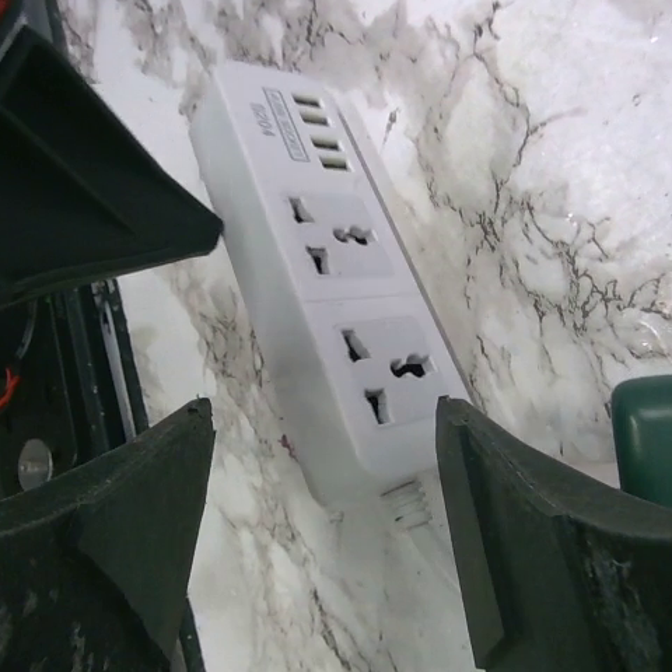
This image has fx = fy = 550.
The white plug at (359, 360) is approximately 0.057 meters in width.
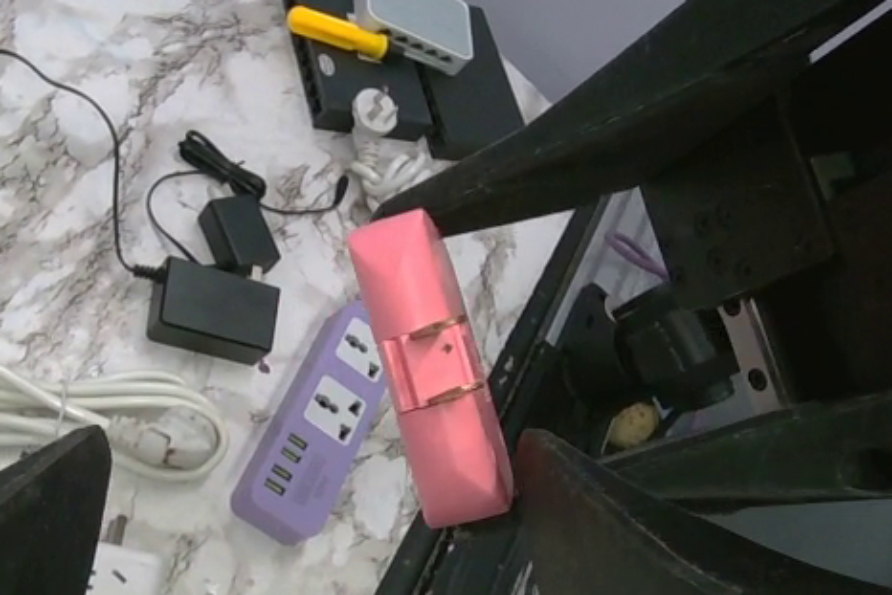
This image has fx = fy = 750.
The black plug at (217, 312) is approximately 0.051 meters in width.
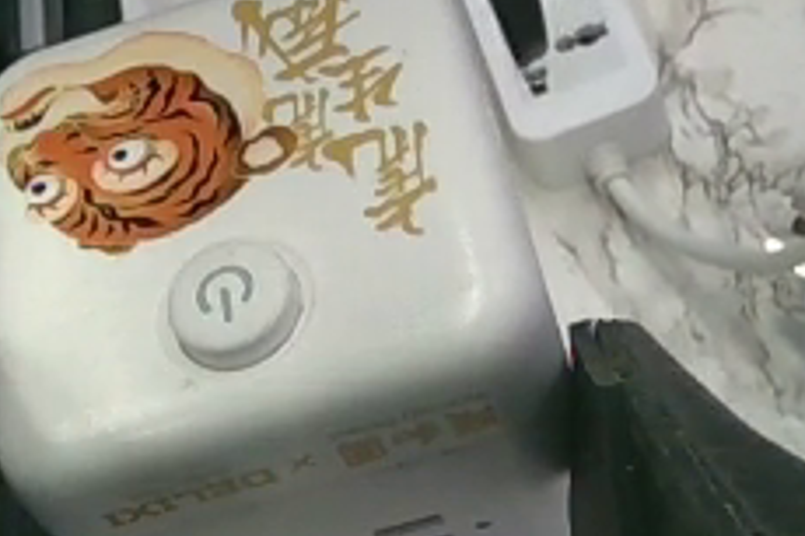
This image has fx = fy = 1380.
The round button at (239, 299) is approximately 0.013 meters in width.
